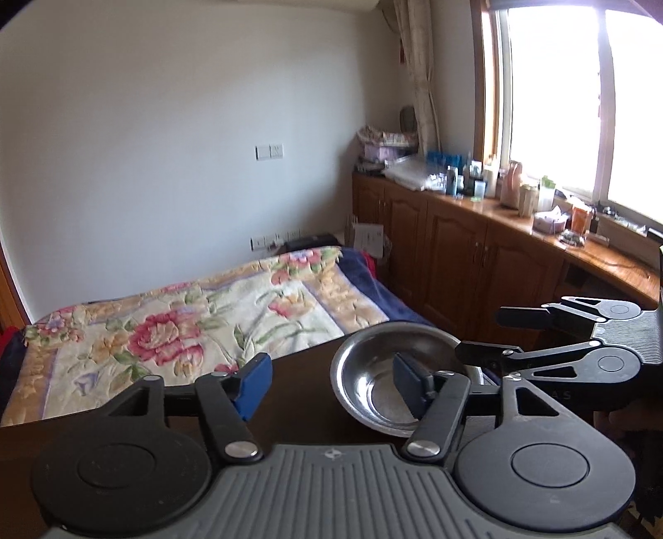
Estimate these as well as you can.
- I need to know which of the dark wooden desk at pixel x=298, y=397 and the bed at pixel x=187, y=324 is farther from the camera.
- the bed
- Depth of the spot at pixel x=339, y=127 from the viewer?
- around 1.81 m
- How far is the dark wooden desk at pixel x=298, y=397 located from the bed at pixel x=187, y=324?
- around 0.79 m
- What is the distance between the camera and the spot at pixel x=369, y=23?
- around 1.50 m
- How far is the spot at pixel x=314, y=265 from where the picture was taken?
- around 1.22 m
